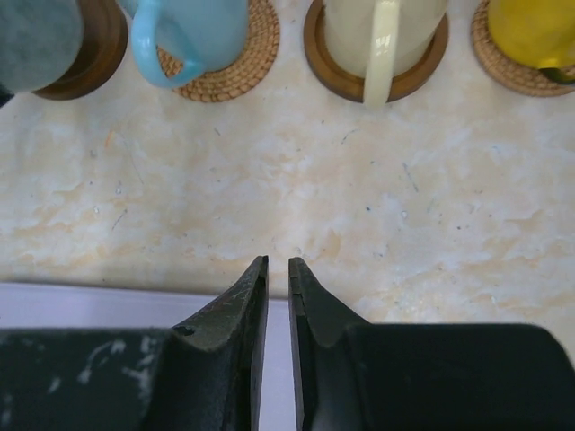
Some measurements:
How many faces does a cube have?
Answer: Six faces
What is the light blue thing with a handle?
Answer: It is a mug.
Quick one: the spot at pixel (517, 162) or the cream cup at (382, 26), which is farther out from the camera?
Answer: That would be the spot at pixel (517, 162).
How distant is the dark brown coaster at (101, 48) from the woven coaster at (498, 66)?
Answer: That's roughly 12.3 inches.
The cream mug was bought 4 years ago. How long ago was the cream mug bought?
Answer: 4 years ago
For this image, is the woven coaster at (498, 66) less than 4.7 inches away from the camera? Write 1 for yes and 0 for no.
Answer: 0
The dark brown coaster at (101, 48) — depth?
Answer: 11.3 inches, roughly.
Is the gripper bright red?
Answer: No, it's black.
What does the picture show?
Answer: A black gripper is over a pale, speckled surface with a row of mugs on coasters along the far side.
